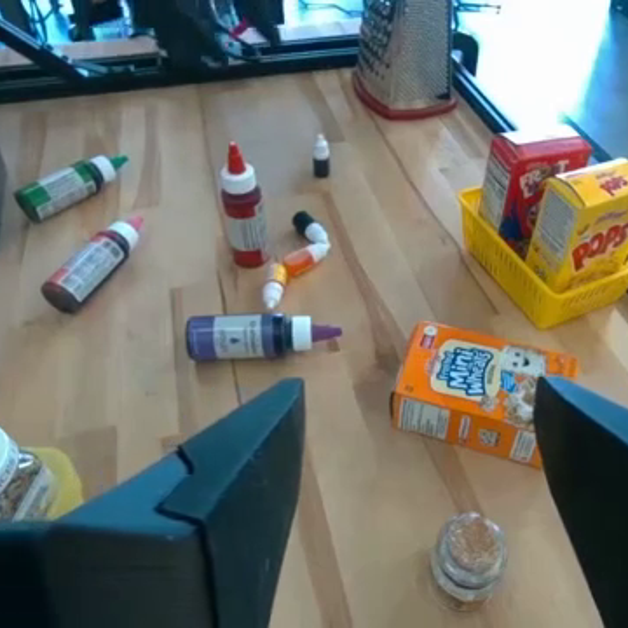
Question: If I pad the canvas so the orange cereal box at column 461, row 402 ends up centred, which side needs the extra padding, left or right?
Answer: right

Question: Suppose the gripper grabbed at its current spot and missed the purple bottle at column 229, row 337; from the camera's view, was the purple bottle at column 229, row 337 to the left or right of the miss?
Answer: left

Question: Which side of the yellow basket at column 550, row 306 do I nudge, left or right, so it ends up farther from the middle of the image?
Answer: left

